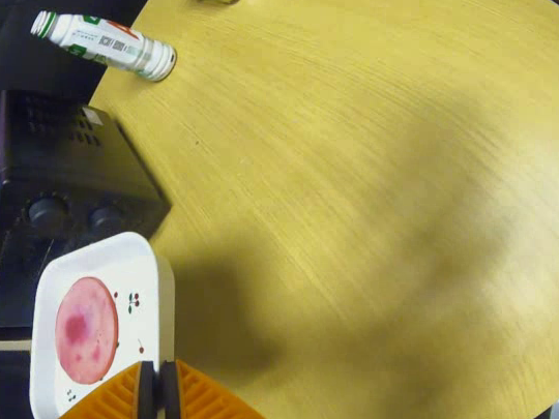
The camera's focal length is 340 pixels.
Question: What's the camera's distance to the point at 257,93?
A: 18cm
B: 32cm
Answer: B: 32cm

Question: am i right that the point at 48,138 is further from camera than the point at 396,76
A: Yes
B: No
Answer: A: Yes

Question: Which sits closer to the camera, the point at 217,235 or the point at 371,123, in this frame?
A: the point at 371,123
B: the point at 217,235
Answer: A: the point at 371,123

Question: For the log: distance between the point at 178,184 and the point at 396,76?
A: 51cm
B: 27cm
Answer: B: 27cm

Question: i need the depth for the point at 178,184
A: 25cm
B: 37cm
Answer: B: 37cm

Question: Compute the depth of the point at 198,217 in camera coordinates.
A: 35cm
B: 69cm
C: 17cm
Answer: A: 35cm

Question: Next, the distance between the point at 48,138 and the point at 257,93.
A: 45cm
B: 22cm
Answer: B: 22cm

